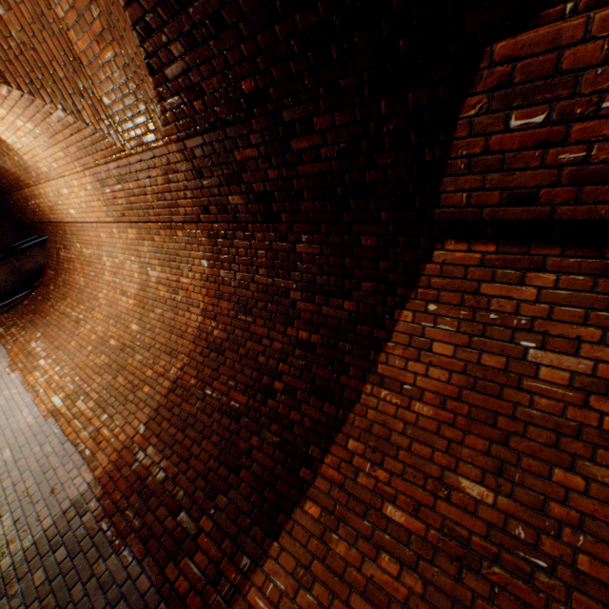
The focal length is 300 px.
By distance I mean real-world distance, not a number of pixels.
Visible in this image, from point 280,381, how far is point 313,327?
65cm

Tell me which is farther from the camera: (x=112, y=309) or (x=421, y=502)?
(x=112, y=309)

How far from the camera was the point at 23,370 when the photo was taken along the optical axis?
567 centimetres

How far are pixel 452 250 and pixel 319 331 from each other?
1.34 metres

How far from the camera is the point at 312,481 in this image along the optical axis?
2.49 m

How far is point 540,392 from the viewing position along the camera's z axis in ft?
6.05

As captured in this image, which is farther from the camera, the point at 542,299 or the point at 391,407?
the point at 391,407

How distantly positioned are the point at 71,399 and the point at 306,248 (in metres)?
4.34

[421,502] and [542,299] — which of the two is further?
[421,502]

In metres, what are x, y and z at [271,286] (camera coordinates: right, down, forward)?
(-0.35, -0.19, 3.22)

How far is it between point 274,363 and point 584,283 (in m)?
2.47

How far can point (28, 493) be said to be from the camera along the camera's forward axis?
3402 millimetres

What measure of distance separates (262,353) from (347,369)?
104 cm

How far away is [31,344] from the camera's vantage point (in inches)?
253

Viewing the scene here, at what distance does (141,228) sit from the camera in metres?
4.76

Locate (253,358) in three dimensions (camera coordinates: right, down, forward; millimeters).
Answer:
(-557, 589, 3334)

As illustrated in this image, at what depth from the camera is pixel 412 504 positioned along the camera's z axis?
6.87 feet

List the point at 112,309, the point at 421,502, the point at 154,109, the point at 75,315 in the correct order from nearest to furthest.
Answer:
the point at 421,502, the point at 154,109, the point at 112,309, the point at 75,315

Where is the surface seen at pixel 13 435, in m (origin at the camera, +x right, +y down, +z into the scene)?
(-4.08, 1.83, 4.27)

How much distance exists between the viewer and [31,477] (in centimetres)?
357

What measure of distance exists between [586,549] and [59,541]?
161 inches

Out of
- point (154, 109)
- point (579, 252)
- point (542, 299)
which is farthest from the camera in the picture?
point (154, 109)

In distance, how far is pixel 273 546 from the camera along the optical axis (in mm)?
2305
